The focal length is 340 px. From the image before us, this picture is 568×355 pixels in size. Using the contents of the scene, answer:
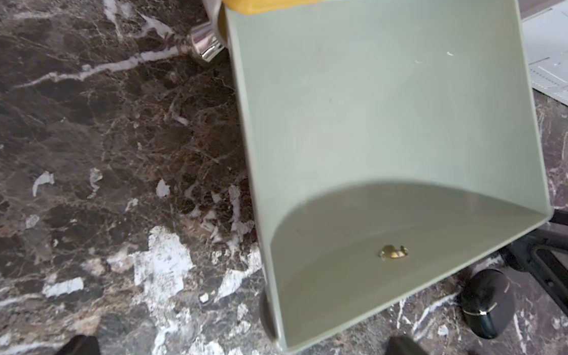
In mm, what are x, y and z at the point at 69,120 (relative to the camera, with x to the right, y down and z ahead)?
(-116, -29, 170)

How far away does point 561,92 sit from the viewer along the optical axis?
450 millimetres

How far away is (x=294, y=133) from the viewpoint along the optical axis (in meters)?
0.208

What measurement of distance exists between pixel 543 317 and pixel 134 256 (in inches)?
16.70

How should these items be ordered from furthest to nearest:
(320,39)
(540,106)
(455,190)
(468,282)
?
(540,106), (468,282), (455,190), (320,39)

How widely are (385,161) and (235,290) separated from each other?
0.127 m

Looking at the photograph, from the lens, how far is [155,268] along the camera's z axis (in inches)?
7.43

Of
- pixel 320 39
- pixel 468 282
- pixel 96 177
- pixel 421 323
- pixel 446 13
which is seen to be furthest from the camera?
pixel 468 282

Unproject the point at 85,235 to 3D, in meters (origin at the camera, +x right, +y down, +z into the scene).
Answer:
(-0.105, 0.029, 0.170)

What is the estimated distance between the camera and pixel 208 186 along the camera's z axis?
21.0 centimetres

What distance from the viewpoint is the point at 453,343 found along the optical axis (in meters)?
0.319

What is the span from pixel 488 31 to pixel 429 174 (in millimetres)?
91

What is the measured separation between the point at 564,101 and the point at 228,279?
0.490m

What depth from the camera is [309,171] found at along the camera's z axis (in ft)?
0.714

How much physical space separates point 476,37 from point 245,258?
0.652 feet

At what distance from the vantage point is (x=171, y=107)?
201 mm

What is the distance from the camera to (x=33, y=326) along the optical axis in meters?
0.155

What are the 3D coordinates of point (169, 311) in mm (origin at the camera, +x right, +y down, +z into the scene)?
(-66, 71, 191)

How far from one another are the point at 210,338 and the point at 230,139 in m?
0.114

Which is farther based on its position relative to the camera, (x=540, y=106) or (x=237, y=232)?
(x=540, y=106)

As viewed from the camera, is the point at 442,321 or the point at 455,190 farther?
the point at 442,321

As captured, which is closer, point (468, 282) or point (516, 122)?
point (516, 122)

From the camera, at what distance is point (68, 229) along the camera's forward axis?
0.545ft
